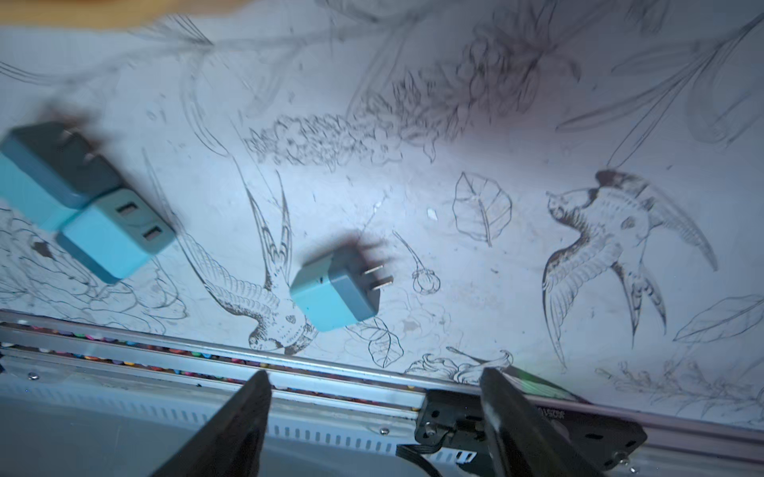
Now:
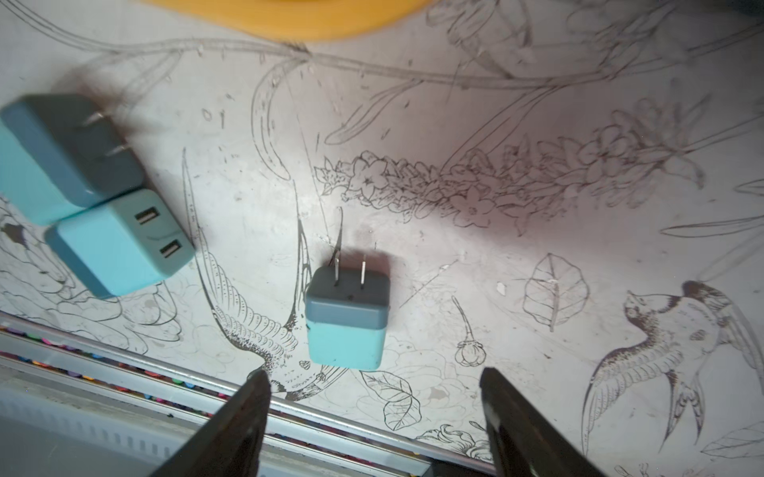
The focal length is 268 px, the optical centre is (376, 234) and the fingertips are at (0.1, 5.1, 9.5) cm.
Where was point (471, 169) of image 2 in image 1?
[371, 110]
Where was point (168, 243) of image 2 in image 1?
[149, 229]
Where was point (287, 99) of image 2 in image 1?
[206, 87]
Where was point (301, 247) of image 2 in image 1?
[255, 212]
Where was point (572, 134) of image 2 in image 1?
[445, 57]
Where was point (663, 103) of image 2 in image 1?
[516, 7]
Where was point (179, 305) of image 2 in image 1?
[177, 284]
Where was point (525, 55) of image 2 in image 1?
out of view
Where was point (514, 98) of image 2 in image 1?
[385, 37]
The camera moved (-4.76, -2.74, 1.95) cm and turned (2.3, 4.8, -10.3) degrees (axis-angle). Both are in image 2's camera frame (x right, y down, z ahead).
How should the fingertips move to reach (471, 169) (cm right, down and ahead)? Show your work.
Same point in image 1: (371, 110)
Lens distortion: small
With the camera's turn undone = (371, 110) rotated by (-2.3, -4.8, 10.3) degrees = (370, 122)
Parallax in x = 370 - 471 = -101 px
Pixels from centre = 370 - 376 = -6 px
Depth = (focal length · move right - pixels from centre · move ahead) / parallax = (268 · (-4.76) - (-6) · 1.95) / (-101) = (-1275.68 - (-11.7)) / (-101) = -1263.98 / (-101) = 12.5 cm
Right of the camera ≈ 4.5 cm
Down from the camera ≈ -2.8 cm
From the fingertips = (right, down, depth) - fingertips = (4.5, -2.8, 12.5) - (0.1, 5.1, 9.5) = (4.4, -7.9, 3.0) cm
If I closed now, would that point be between the fingertips? no
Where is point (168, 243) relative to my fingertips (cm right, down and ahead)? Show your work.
Same point in image 1: (149, 229)
Lens distortion: small
With the camera's turn undone = (149, 229) rotated by (-2.3, -4.8, 10.3) degrees = (112, 194)
Parallax in x = 112 - 168 = -56 px
Pixels from centre = 112 - 376 = -264 px
Depth = (focal length · move right - pixels from centre · move ahead) / parallax = (268 · (-4.76) - (-264) · 1.95) / (-56) = (-1275.68 - (-514.8)) / (-56) = -760.88 / (-56) = 13.6 cm
Right of the camera = (x - centre x) · depth / focal length = (168 - 376) · 13.6 / 268 = -10.6 cm
Down from the camera = (y - centre y) · depth / focal length = (243 - 234) · 13.6 / 268 = 0.5 cm
From the fingertips = (right, down, depth) - fingertips = (-10.6, 0.5, 13.6) - (0.1, 5.1, 9.5) = (-10.7, -4.6, 4.1) cm
If I closed now, would that point be between the fingertips? no
